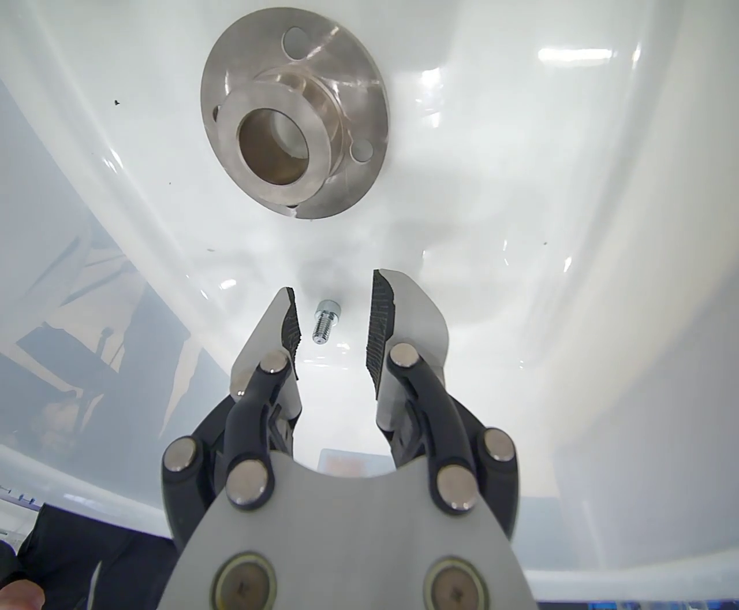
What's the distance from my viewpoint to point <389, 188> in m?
0.095
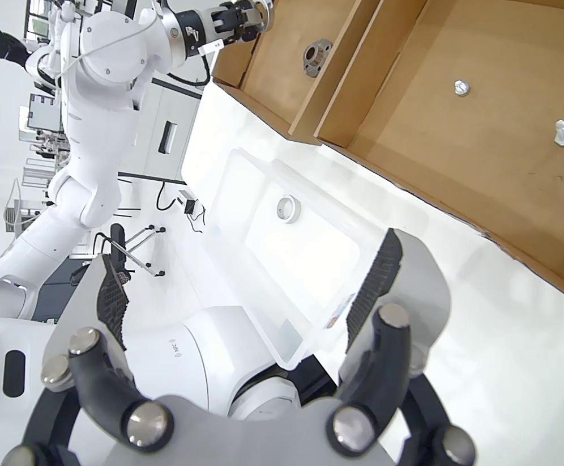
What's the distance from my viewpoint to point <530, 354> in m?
0.252
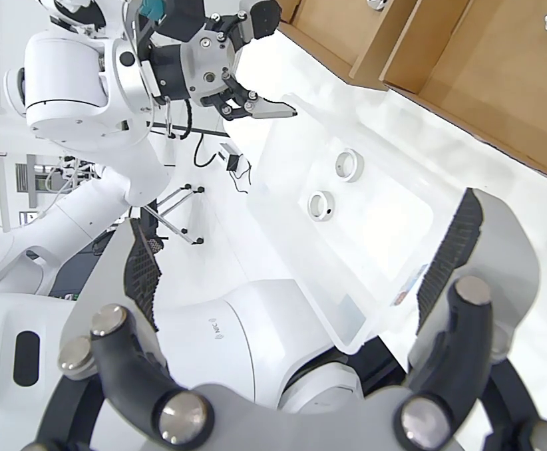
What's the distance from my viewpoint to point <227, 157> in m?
2.749
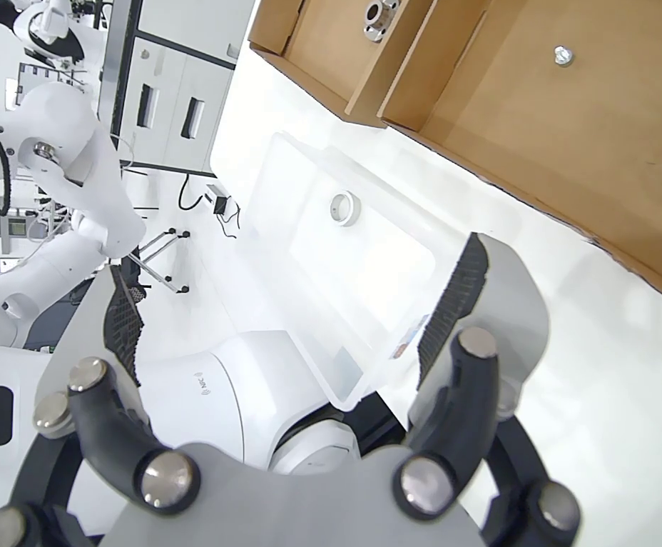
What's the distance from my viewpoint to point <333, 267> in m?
0.499
